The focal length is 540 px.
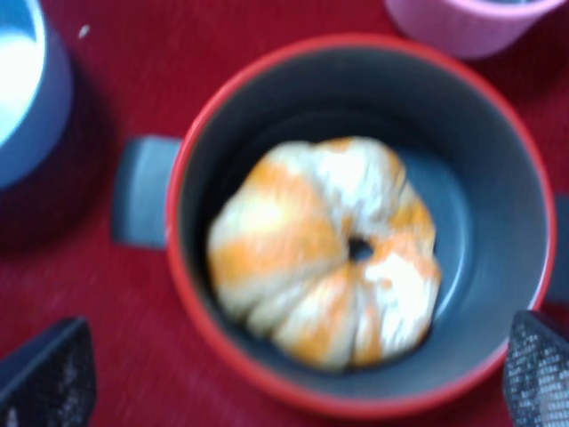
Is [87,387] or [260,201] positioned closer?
[87,387]

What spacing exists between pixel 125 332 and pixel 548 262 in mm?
186

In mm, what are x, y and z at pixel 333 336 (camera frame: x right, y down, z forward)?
(19, 49, 220)

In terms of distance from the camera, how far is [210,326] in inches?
7.66

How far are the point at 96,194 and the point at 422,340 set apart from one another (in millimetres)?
170

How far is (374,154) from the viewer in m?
0.24

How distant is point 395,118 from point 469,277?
83 millimetres

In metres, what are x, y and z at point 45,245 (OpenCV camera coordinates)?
(-0.116, 0.015, 0.263)

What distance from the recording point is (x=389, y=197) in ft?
0.80

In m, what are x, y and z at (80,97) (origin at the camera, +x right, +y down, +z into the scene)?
(-0.103, -0.059, 0.273)

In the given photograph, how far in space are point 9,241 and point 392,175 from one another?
18.4cm

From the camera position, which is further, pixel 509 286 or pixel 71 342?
pixel 509 286

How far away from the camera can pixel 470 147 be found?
23.8 centimetres

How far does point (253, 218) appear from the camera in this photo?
0.731 ft

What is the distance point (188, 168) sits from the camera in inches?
8.03

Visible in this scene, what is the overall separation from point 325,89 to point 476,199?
86mm

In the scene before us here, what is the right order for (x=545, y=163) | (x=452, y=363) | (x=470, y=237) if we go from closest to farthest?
(x=452, y=363) < (x=470, y=237) < (x=545, y=163)

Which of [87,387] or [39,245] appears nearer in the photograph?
[87,387]

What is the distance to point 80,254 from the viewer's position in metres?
0.26

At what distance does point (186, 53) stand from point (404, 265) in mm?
152

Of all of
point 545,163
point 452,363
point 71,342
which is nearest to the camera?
point 71,342

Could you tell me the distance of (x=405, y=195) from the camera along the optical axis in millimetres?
250

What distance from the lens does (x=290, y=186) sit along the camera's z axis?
0.742 feet
